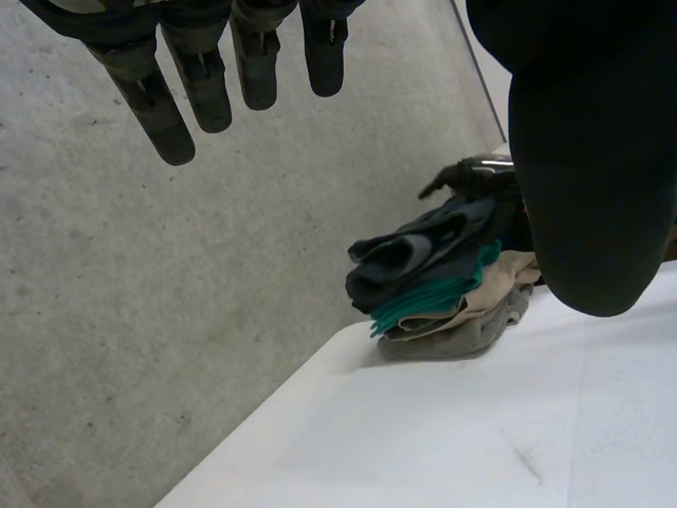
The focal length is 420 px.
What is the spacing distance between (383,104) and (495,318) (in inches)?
41.58

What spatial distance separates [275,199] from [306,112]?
1.013 ft

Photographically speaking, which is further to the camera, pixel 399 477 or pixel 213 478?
pixel 213 478

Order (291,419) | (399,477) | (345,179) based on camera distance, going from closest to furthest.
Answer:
(399,477) < (291,419) < (345,179)

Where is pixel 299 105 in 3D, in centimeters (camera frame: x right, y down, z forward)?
(-10.5, -40.1, 109.2)

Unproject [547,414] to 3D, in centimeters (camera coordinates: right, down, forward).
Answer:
(21.3, 16.1, 42.2)

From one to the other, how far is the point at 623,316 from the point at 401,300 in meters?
0.283

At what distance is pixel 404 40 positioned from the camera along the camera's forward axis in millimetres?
1745

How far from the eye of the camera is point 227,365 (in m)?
0.746

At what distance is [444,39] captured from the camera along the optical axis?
7.107 feet

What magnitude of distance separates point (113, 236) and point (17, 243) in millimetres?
125

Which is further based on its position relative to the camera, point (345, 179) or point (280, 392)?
point (345, 179)

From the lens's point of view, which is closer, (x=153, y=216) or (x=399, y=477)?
(x=399, y=477)

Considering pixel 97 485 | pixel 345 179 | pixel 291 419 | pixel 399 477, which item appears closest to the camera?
pixel 399 477

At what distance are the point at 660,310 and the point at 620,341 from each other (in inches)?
3.00

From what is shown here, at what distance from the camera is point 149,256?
2.244 ft

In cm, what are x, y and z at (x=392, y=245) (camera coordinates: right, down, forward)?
(7.7, -1.8, 59.8)

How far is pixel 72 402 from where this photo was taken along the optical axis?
1.814 ft

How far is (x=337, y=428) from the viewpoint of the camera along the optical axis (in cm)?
57.3

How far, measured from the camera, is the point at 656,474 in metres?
0.316

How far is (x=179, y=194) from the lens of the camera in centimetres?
75.4

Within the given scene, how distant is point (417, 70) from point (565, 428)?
168.5cm

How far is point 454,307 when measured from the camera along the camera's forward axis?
22.62 inches
